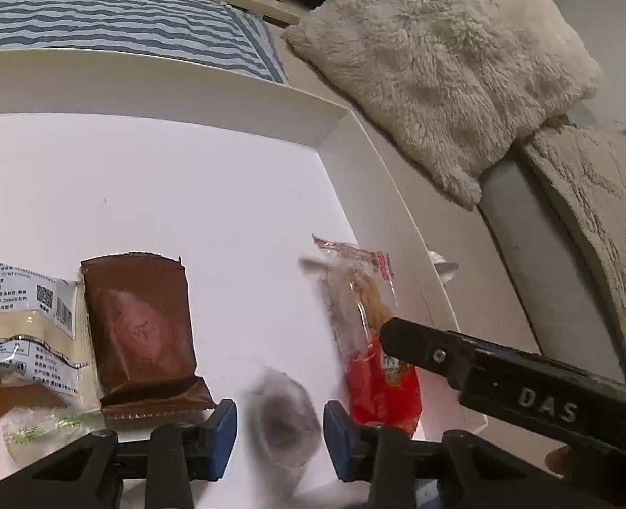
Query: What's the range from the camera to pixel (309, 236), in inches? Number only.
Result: 10.7
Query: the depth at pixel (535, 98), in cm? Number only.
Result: 43.7
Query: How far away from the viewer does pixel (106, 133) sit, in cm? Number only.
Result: 21.9
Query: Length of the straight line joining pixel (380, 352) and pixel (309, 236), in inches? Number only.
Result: 4.1
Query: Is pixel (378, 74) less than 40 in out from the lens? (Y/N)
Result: Y
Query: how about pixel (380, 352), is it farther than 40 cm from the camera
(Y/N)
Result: N
